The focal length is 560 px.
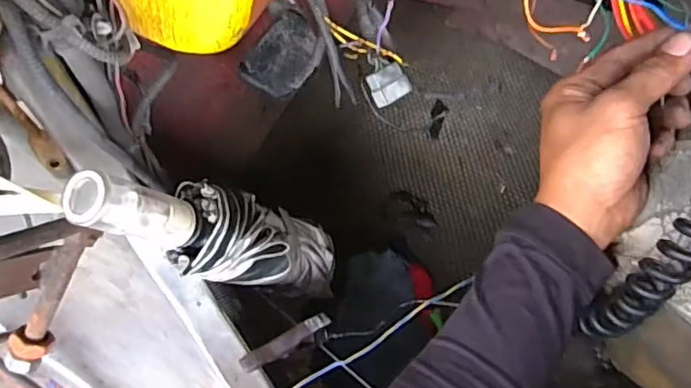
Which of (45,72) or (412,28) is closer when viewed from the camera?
(45,72)

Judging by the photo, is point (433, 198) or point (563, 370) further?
point (433, 198)

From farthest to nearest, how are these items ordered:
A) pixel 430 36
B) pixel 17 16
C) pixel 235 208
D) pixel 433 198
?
pixel 430 36 > pixel 433 198 > pixel 235 208 > pixel 17 16

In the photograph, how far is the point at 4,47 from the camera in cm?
28.8

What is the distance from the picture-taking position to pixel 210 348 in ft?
1.300

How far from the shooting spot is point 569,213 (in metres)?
0.328

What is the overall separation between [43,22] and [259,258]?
0.212 metres

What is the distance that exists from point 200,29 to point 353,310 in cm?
38.5

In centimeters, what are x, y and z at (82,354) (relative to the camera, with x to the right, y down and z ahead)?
(-30.6, 18.7, 65.7)

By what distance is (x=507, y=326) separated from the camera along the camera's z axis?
0.313 metres

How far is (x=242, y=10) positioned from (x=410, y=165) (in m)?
0.470

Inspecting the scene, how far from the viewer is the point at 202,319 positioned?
40.2 cm

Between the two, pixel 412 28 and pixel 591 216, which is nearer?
pixel 591 216

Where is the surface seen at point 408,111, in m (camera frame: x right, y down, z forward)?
(0.082, -0.108, 0.734)

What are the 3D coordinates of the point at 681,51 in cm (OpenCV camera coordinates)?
(20.0, -8.5, 33.6)

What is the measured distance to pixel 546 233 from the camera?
0.326 meters

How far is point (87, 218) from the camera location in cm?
30.1

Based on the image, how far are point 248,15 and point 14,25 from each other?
0.121 meters

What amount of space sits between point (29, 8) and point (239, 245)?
0.197 meters

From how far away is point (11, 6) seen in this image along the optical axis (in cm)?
27.1

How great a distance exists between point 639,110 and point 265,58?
0.335 metres

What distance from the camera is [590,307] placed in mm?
338

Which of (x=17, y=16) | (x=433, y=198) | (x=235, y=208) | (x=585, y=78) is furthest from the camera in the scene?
(x=433, y=198)
